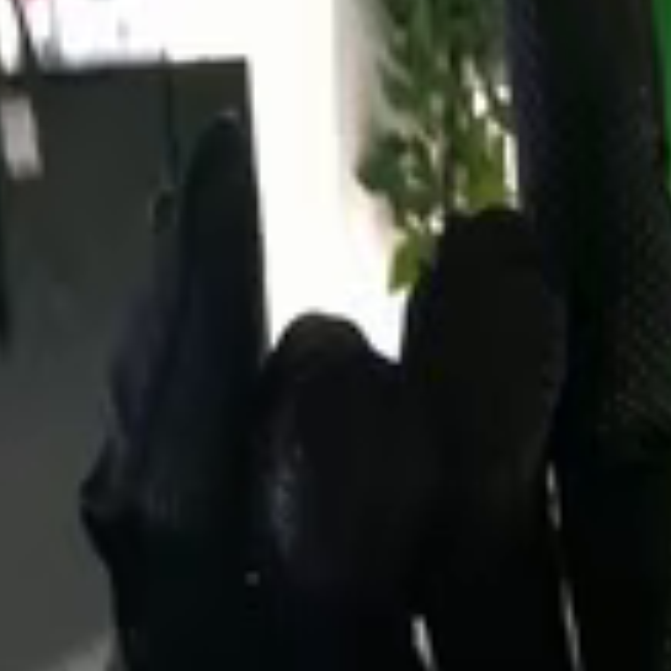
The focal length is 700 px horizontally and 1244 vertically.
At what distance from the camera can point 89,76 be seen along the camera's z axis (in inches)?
28.52

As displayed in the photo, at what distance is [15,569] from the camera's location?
0.745 m

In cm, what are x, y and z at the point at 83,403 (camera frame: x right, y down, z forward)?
(-25.4, 4.0, 76.5)

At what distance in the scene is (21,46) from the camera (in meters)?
0.678

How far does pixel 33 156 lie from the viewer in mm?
692

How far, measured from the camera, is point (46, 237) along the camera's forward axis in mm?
713

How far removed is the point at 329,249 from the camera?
288.4cm

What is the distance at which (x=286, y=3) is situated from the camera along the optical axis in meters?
2.768

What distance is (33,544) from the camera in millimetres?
754

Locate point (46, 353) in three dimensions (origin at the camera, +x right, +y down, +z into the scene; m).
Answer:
(-0.277, 0.011, 0.733)

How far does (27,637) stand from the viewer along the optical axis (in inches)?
29.97
